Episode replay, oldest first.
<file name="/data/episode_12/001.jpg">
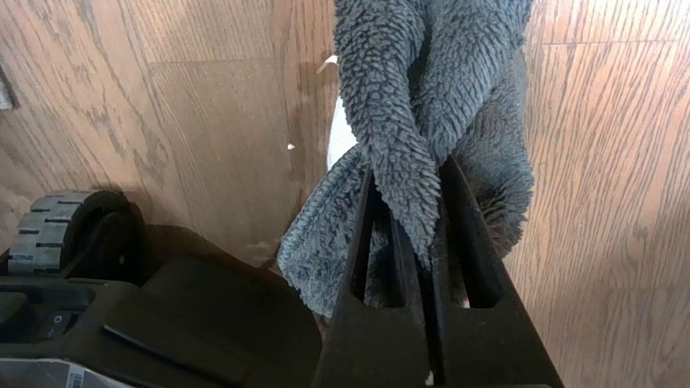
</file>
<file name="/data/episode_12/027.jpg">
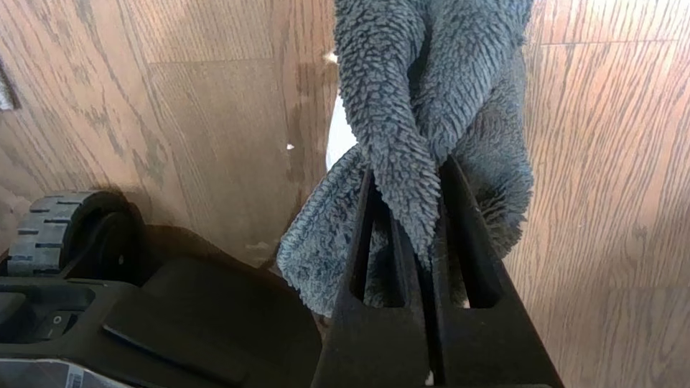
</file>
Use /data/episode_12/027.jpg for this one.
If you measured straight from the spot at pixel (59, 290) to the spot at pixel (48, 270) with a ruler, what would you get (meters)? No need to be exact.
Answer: 0.04m
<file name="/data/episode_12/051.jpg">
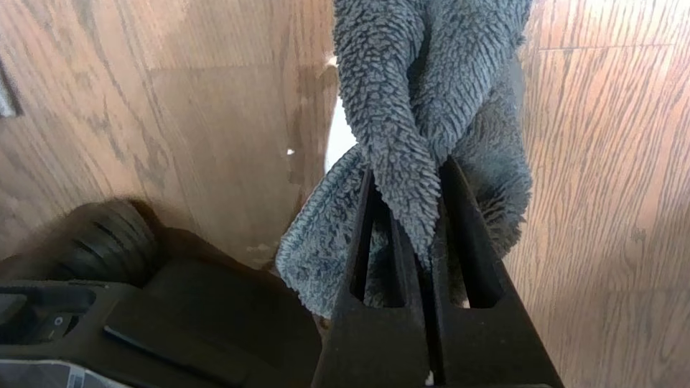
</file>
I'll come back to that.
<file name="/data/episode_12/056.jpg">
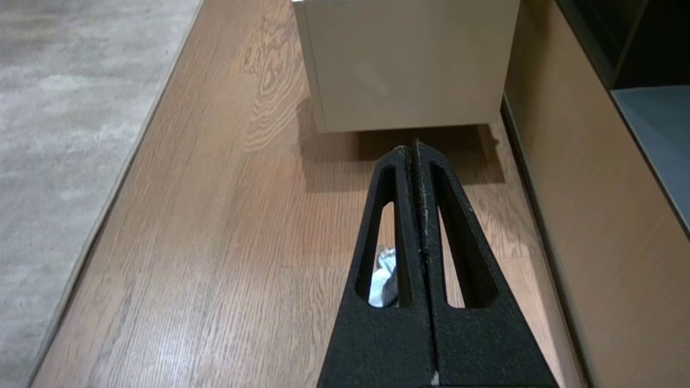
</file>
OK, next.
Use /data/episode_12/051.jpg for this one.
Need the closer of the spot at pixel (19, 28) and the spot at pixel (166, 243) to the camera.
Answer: The spot at pixel (19, 28)
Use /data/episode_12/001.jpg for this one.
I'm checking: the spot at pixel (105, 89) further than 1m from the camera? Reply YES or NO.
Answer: NO
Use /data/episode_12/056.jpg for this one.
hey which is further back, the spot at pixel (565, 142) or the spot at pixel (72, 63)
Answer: The spot at pixel (72, 63)
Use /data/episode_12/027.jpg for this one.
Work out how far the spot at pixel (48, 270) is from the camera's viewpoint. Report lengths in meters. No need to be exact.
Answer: 0.44m
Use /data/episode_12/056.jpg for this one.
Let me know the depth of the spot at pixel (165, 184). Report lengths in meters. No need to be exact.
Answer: 1.08m
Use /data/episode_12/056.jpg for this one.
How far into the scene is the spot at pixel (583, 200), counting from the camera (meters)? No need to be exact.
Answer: 0.68m
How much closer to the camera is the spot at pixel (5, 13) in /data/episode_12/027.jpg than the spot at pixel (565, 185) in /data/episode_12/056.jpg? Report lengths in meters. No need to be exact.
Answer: 0.30m
